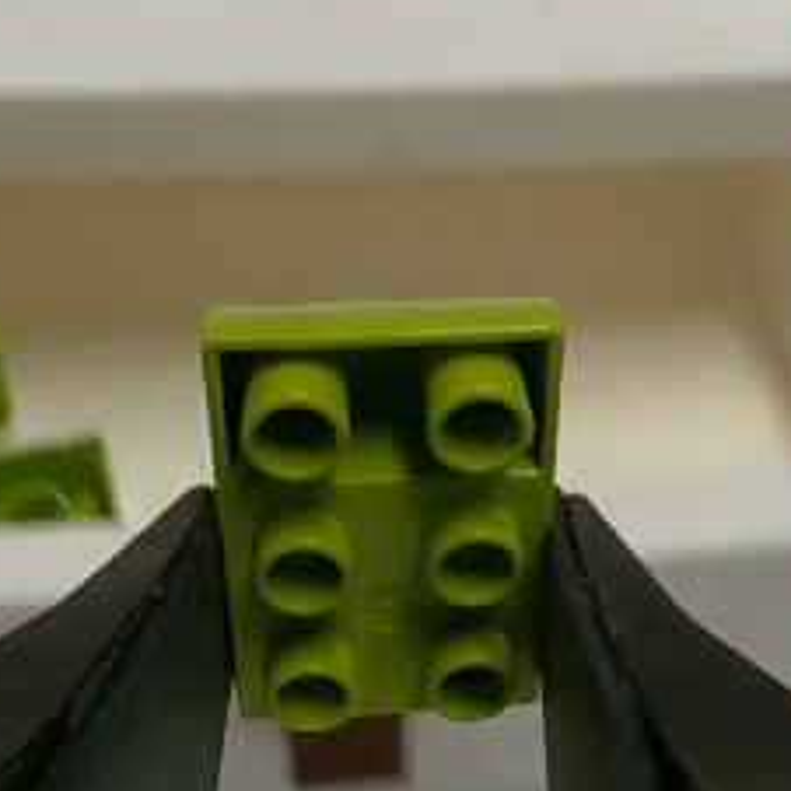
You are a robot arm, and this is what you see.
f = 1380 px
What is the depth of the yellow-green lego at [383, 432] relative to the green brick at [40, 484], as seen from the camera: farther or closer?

closer

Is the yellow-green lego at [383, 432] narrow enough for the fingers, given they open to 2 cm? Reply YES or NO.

NO

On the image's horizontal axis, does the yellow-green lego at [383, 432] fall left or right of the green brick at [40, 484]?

right

